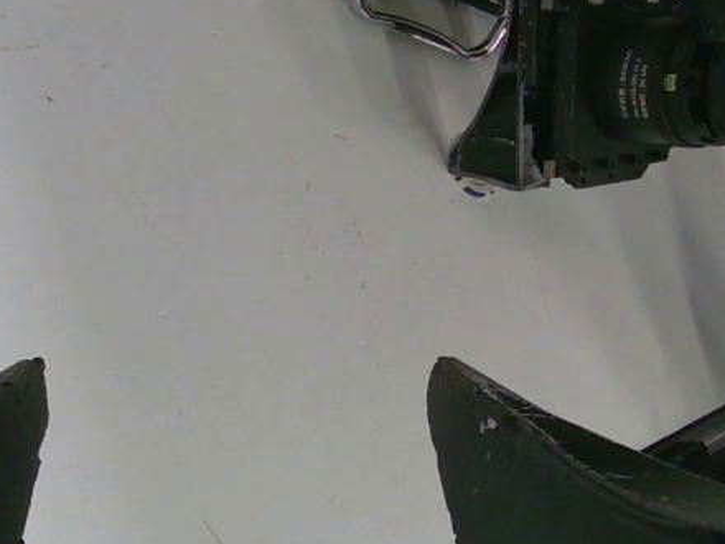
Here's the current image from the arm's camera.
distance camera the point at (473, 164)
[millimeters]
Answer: 420 millimeters
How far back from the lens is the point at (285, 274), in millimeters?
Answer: 374 millimeters
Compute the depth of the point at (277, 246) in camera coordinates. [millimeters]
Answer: 374 millimeters
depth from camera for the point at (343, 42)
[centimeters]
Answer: 41.7 centimeters
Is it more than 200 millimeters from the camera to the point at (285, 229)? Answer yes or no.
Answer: Yes
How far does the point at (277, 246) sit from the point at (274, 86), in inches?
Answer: 3.5 inches
